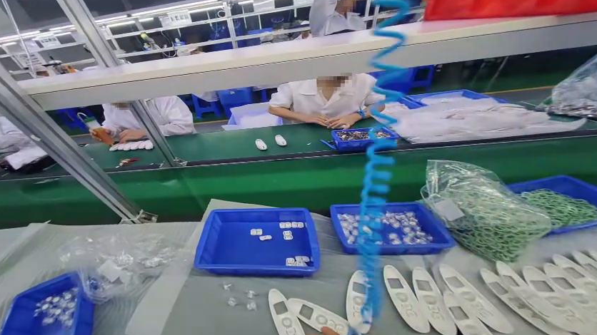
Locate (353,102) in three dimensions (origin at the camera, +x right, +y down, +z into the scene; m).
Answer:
(0.260, -0.429, 1.179)

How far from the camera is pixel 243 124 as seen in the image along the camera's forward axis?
1703mm

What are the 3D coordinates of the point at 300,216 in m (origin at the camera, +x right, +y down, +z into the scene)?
(0.001, 0.166, 0.587)

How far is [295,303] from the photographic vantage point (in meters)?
0.437

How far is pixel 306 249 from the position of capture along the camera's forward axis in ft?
1.754

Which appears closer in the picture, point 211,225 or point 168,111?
point 211,225

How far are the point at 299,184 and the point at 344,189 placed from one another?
0.246 metres

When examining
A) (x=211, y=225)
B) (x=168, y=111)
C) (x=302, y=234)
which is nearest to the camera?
(x=211, y=225)

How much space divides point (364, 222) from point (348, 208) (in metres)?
0.055

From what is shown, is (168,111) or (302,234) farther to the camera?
(168,111)

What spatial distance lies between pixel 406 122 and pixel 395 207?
62.5cm

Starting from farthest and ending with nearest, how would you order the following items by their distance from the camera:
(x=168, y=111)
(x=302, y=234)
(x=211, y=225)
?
(x=168, y=111)
(x=302, y=234)
(x=211, y=225)

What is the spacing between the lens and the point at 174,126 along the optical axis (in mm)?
1117

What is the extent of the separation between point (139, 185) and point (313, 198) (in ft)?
3.769

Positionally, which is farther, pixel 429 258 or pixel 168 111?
pixel 168 111

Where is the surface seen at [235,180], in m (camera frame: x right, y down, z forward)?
(-0.330, 0.096, 1.137)

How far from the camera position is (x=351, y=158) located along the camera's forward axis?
5.129 feet

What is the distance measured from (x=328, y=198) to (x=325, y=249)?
0.683 m

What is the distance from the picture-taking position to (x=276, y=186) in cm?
120.9

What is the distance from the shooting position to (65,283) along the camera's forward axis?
404 mm

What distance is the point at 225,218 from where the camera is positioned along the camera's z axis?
1.920ft

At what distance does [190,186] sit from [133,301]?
624mm

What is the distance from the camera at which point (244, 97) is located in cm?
308.6
